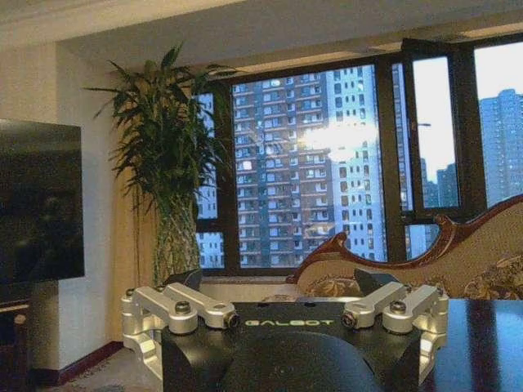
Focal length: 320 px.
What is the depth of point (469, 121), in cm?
215.3
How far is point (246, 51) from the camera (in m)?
2.031
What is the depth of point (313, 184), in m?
2.380
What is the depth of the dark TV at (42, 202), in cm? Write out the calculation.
Actual size ≈ 77.5 cm
Edges: (42, 123), (42, 280)
Apparent size = 280 - 123 = 157 px
Depth = focal length · actual size / apparent size = 320 · 77.5 / 157 = 158.0 cm
